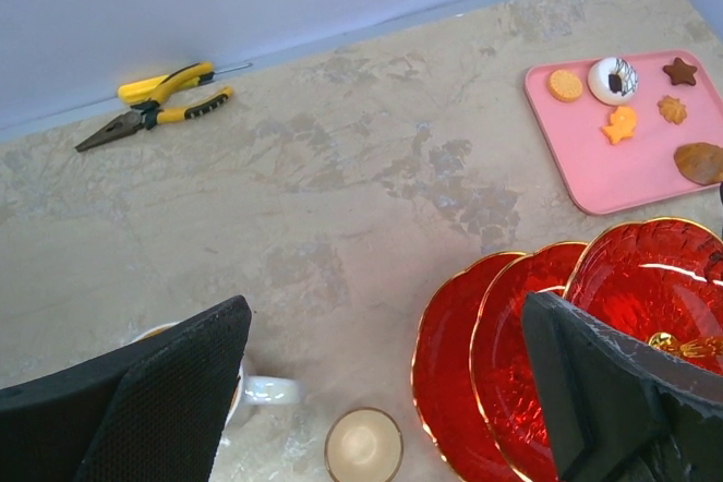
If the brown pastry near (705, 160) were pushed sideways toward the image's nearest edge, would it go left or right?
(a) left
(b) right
(b) right
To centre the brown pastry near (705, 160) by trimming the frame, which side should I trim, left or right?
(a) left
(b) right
(a) left
